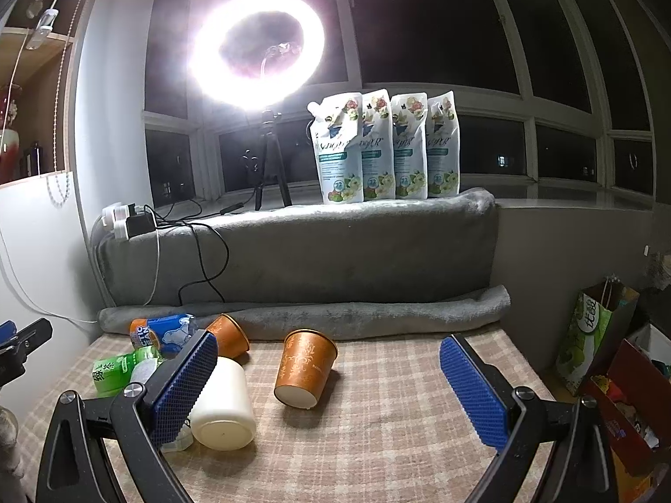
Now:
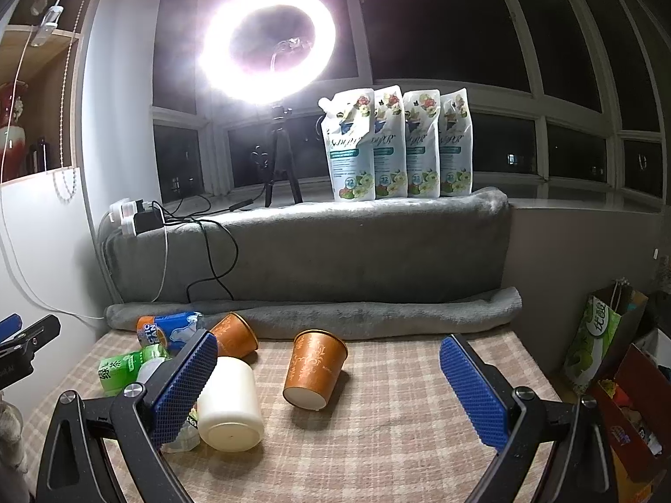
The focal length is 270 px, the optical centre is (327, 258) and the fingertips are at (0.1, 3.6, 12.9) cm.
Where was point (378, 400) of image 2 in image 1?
[368, 397]
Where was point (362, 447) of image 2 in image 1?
[353, 444]
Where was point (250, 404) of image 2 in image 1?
[242, 403]
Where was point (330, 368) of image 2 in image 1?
[321, 367]
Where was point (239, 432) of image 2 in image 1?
[231, 429]
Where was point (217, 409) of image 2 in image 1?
[209, 407]
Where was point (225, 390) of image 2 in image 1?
[217, 389]
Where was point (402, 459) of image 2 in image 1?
[394, 455]
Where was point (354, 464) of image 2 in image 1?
[346, 461]
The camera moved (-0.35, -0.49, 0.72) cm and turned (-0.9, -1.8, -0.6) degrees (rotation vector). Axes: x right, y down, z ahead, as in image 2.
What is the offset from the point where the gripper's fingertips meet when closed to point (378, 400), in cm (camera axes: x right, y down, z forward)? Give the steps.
In image 1: (368, 397)
Lens distortion: too large to triangulate
Estimated depth ≈ 29.6 cm
Right of the camera ≈ 6.3 cm
Down from the camera ≈ 17.6 cm
Offset = (right, down, depth) − fingertips = (6.3, 17.6, 29.6) − (0.1, 3.6, 12.9) = (6.2, 14.0, 16.7) cm
Between the fingers? no
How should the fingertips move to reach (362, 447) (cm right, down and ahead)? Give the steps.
In image 1: (353, 444)
Lens distortion: too large to triangulate
Estimated depth ≈ 23.3 cm
Right of the camera ≈ 3.7 cm
Down from the camera ≈ 20.1 cm
Offset = (right, down, depth) − fingertips = (3.7, 20.1, 23.3) − (0.1, 3.6, 12.9) = (3.6, 16.5, 10.4) cm
Between the fingers? no
